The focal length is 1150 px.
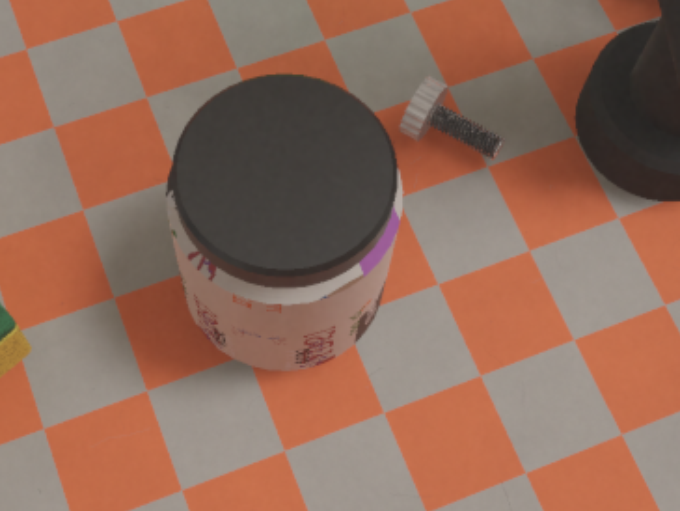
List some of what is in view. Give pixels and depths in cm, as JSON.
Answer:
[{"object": "jar", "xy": [284, 219], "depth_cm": 40.2}]

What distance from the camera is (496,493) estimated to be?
477 mm

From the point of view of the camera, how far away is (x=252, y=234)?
0.40 meters

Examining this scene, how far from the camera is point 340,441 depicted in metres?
0.48

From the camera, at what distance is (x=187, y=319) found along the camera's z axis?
49.9 cm

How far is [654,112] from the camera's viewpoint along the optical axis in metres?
0.50

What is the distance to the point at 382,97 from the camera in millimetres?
547
